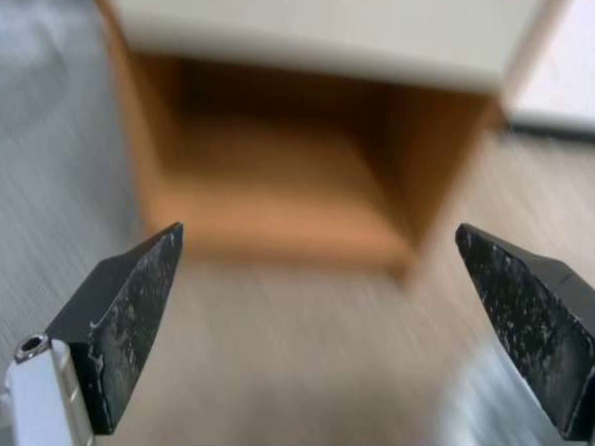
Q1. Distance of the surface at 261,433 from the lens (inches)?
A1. around 14.9 inches

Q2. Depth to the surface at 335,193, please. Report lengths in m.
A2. around 0.522 metres

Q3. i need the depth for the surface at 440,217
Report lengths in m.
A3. around 0.449 metres

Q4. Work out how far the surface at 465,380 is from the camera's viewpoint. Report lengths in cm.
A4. around 46.7 centimetres

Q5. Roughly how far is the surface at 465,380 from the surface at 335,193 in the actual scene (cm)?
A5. around 27.2 centimetres

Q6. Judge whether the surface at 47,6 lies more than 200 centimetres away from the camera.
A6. no

